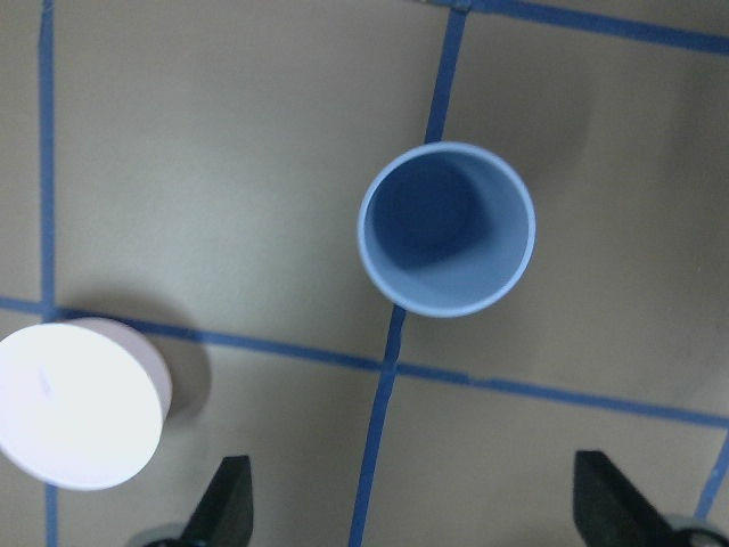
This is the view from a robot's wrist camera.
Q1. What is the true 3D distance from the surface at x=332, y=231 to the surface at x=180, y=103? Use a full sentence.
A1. The surface at x=180, y=103 lies at a distance from the surface at x=332, y=231 of about 140 mm.

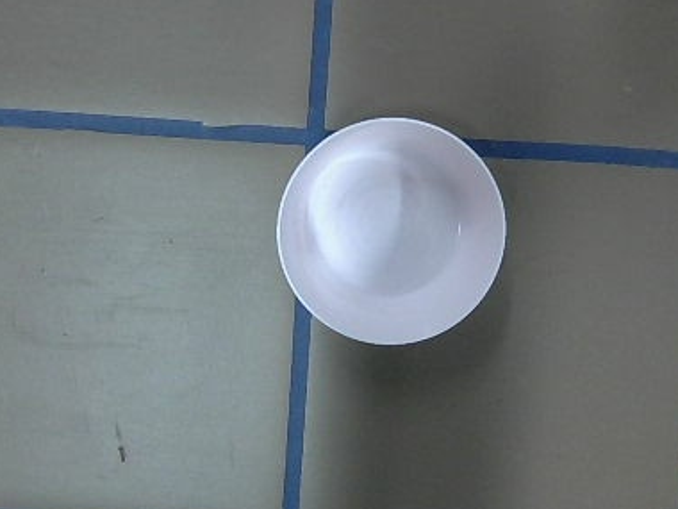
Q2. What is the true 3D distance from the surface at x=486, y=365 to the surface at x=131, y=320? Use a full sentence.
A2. The surface at x=131, y=320 lies at a distance from the surface at x=486, y=365 of about 211 mm.

